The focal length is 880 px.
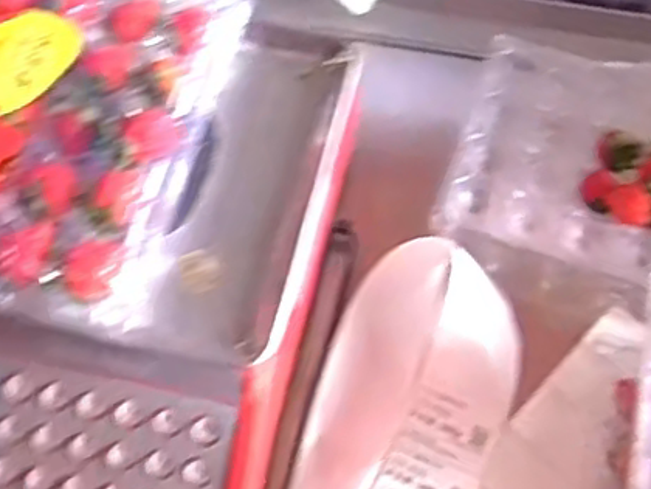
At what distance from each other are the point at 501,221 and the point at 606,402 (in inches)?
5.81

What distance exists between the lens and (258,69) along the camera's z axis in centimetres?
54.5

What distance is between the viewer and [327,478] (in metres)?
0.577

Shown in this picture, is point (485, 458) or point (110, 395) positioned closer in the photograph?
point (110, 395)

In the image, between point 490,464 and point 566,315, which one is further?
point 566,315

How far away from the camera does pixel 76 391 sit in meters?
0.525

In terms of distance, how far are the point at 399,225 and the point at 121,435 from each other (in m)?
0.232

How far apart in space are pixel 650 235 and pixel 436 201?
15.5cm

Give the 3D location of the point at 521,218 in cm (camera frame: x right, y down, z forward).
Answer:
(14.4, -2.0, 63.9)

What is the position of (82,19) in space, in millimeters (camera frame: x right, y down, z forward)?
(-146, -136, 528)

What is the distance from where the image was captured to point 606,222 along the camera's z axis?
62.6 cm

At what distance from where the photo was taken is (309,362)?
60.7 cm

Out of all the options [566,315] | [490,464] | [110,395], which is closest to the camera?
[110,395]

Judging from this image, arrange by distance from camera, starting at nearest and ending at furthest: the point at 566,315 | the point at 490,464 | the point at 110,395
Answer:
the point at 110,395 → the point at 490,464 → the point at 566,315

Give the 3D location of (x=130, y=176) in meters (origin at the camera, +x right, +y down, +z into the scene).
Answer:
(-0.105, -0.038, 0.485)

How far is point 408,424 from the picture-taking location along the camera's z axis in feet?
1.938

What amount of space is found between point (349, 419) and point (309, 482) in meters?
0.046

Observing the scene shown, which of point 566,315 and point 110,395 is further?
point 566,315

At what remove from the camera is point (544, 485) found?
0.571 m

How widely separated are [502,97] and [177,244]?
0.954ft

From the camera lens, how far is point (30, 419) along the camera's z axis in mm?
529

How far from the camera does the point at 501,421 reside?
1.902 ft

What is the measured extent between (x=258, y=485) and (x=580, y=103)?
0.359 m
